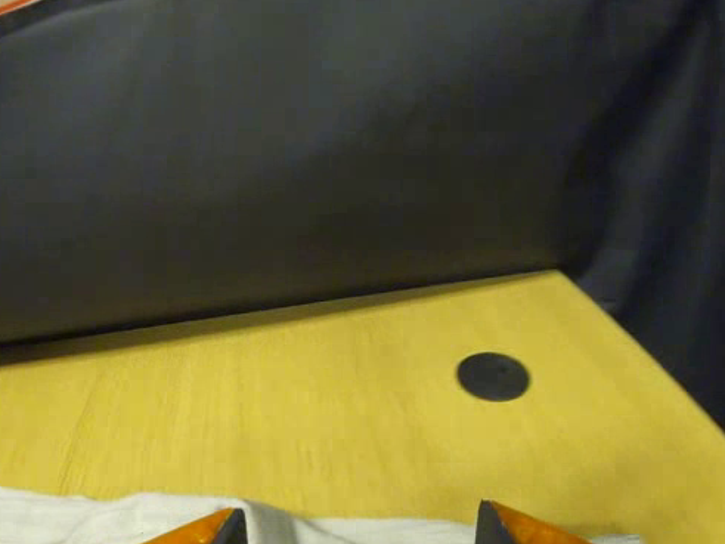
(1) Is the spot at pixel [141, 482] in front of the spot at pixel [693, 192], as seen from the camera? Answer in JSON.
Solution: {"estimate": true}
(2) Which would the camera see as farther away: the spot at pixel [359, 241] or the spot at pixel [95, 467]? Answer in JSON.
Solution: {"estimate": "spot at pixel [359, 241]"}
(3) What's the range from the camera to the spot at pixel [316, 166]? Report lengths in mm. Answer in JSON.
Solution: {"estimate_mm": 311}
